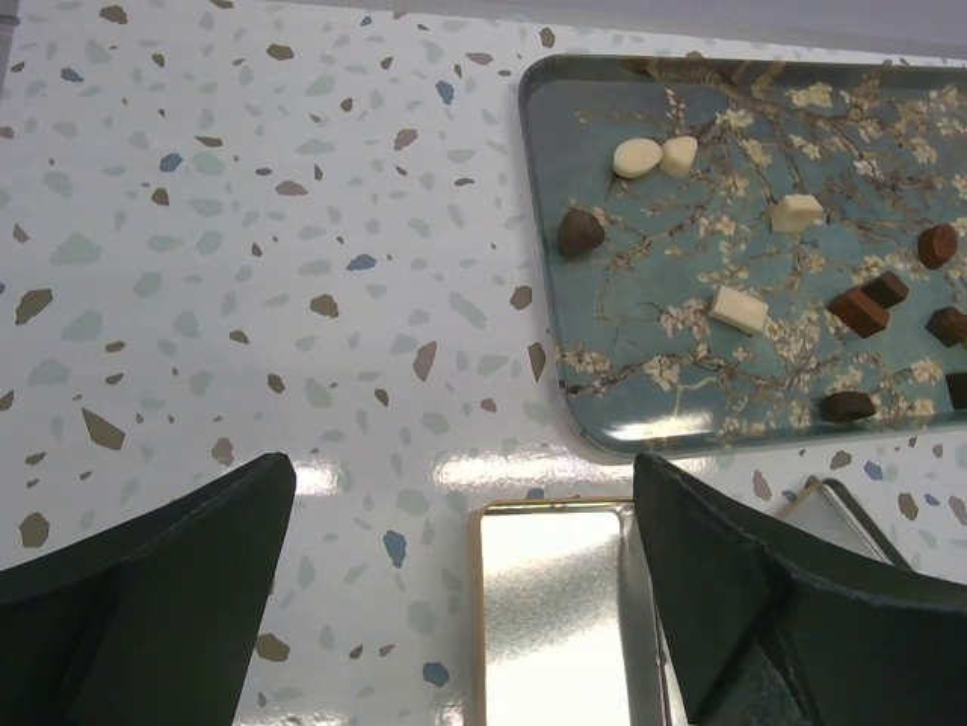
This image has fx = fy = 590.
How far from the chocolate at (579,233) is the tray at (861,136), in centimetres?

About 28.6 cm.

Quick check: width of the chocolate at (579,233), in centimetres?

About 2.9 cm.

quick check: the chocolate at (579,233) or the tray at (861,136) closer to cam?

The chocolate.

